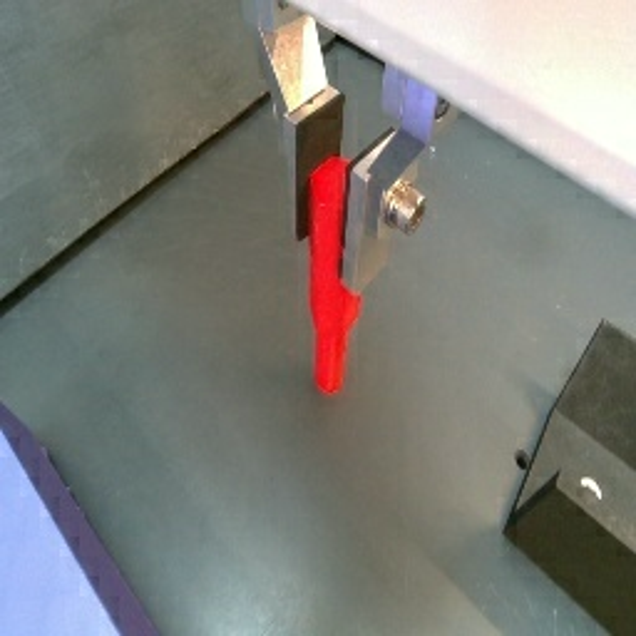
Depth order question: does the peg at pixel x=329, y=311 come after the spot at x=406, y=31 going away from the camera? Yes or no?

yes

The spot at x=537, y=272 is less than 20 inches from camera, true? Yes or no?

yes

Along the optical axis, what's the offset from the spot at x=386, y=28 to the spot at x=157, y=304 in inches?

about 6.4 inches

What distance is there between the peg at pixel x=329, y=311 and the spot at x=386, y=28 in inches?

about 4.3 inches

